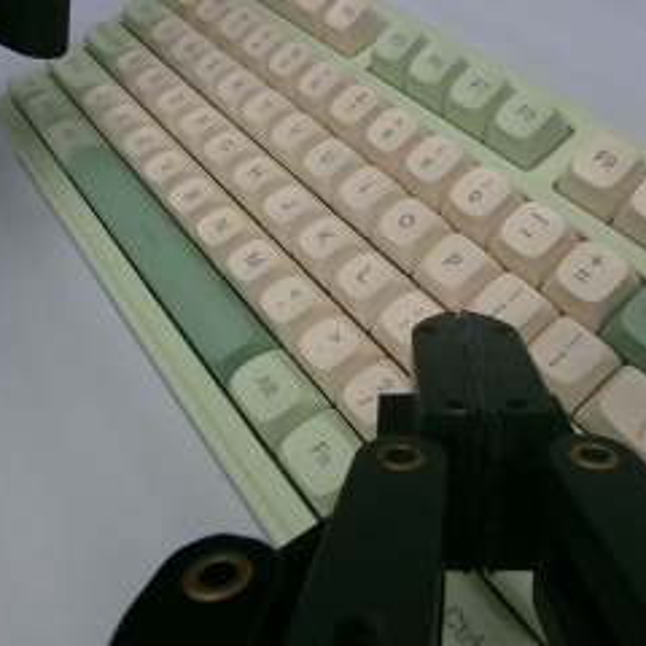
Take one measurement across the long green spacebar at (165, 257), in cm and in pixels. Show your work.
Real span: about 1.7 cm
Opposite edges: (141, 277), (188, 240)
Span in pixels = sqrt((188 - 141)^2 + (277 - 240)^2) = 60 px
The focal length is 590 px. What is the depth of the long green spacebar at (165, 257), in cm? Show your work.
Depth = focal length * real span / span in pixels = 590 * 1.7 / 60 = 16.7 cm
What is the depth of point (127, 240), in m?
0.181
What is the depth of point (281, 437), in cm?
13.8
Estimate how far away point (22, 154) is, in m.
0.223
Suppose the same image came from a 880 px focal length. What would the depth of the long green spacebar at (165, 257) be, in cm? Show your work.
Depth = focal length * real span / span in pixels = 880 * 1.7 / 60 = 24.9 cm
